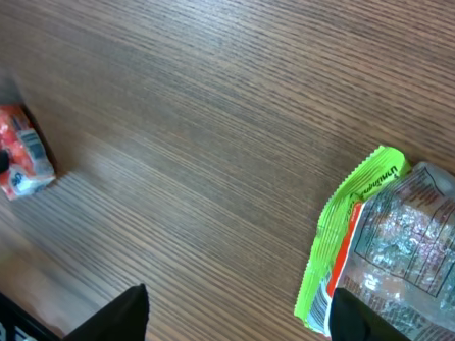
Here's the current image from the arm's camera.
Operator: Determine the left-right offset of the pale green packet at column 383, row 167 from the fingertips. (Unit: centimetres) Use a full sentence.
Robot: Relative to the jaws, the side-to-side position of the pale green packet at column 383, row 167 is 7.1cm to the right.
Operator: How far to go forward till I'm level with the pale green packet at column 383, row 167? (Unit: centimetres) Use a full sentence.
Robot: The fingertips would come level with the pale green packet at column 383, row 167 after a forward move of 8.1cm.
